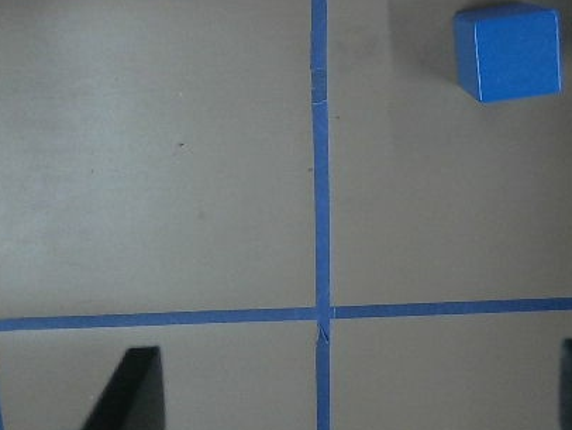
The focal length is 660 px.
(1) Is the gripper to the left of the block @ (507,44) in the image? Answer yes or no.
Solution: Yes
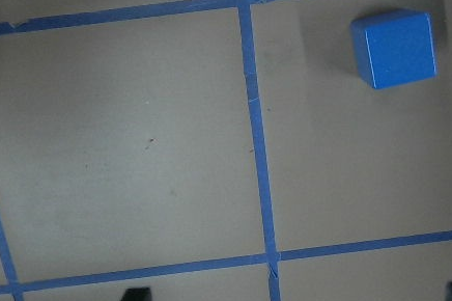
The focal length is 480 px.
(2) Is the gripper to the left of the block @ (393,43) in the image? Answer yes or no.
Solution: Yes
